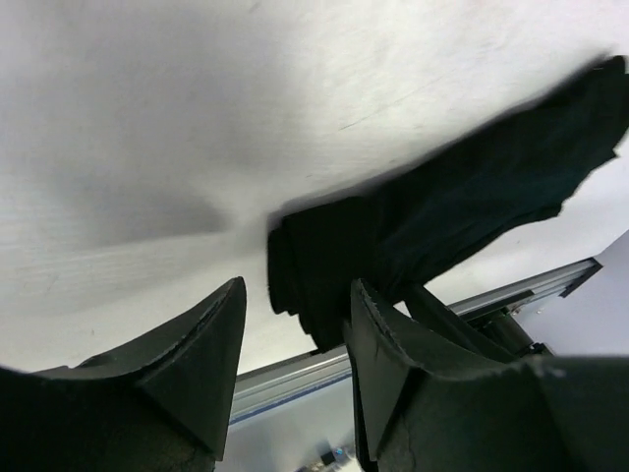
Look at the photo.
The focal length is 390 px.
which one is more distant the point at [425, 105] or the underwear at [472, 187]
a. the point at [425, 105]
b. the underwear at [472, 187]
b.
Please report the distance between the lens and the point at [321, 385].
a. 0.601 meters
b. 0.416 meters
b.
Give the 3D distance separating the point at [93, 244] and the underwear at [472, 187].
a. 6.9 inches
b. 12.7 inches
a.
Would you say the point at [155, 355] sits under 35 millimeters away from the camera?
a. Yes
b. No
b.
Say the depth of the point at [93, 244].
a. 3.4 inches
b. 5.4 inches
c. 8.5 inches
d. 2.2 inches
b.
